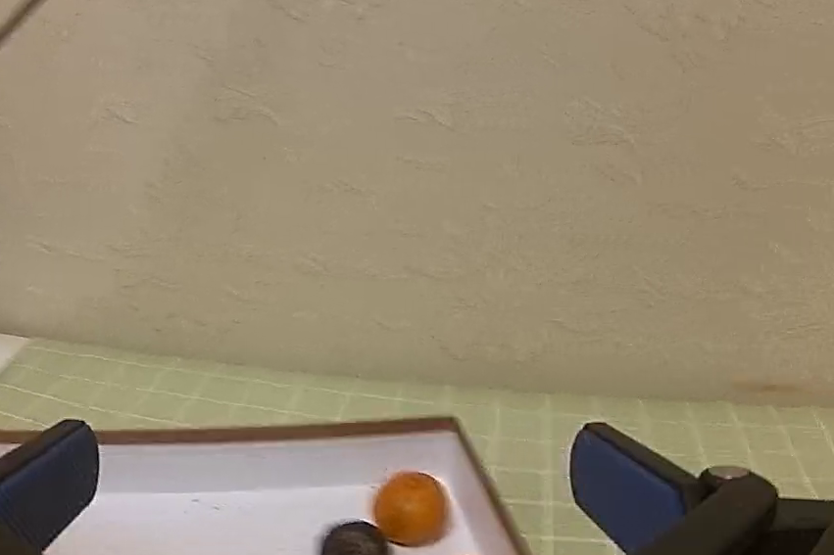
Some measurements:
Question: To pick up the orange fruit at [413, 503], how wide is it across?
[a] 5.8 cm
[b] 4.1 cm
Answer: b

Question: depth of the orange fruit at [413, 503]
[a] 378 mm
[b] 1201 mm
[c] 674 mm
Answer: a

